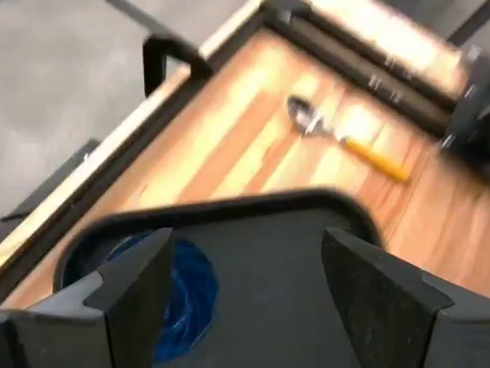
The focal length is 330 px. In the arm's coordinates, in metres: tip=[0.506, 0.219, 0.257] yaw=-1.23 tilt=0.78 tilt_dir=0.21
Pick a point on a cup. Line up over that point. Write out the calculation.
Cup: pixel (187, 300)
Where the gripper would land: (202, 303)
Error right in the image ≈ -0.014 m
Error up in the image ≈ 0.003 m
Image right, in the arm's axes = (cos(yaw), sin(yaw)) = (cos(-1.23), sin(-1.23)) = (0.334, -0.942)
Image up, in the arm's axes = (-sin(yaw), cos(yaw)) = (0.942, 0.334)
Move = error right · image right + error up · image up = -0.014 · (0.334, -0.942) + 0.003 · (0.942, 0.334) = (-0.002, 0.014) m
New position = tip + move = (0.506, 0.219) + (-0.002, 0.014) = (0.504, 0.233) m
Distance to move = √((-0.002)² + 0.014²) = 0.014 m
Lined up before the move (within 0.02 m)? 0.014 < 0.02, so yes
